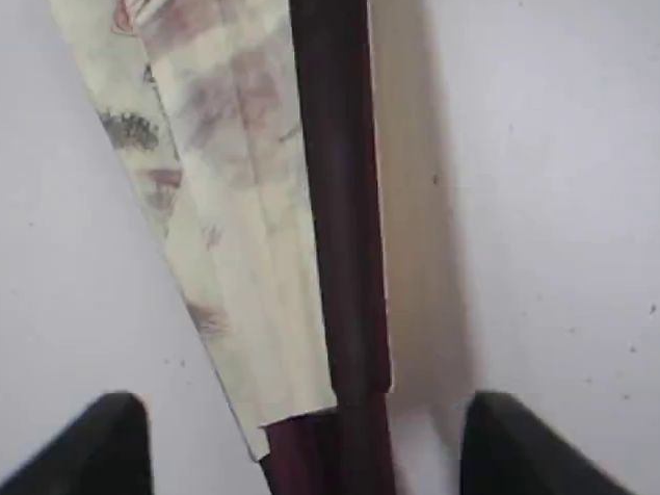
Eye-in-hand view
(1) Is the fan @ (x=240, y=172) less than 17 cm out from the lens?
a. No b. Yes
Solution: a. No
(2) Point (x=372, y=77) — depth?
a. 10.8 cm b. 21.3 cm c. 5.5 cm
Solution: b. 21.3 cm
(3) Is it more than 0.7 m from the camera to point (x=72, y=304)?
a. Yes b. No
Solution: b. No
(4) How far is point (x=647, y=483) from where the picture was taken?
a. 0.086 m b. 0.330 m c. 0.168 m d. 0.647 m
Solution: c. 0.168 m
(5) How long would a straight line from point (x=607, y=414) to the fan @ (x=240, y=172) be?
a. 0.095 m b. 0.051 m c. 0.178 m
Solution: a. 0.095 m
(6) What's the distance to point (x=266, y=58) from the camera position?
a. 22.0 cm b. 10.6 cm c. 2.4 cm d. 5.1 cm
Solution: a. 22.0 cm
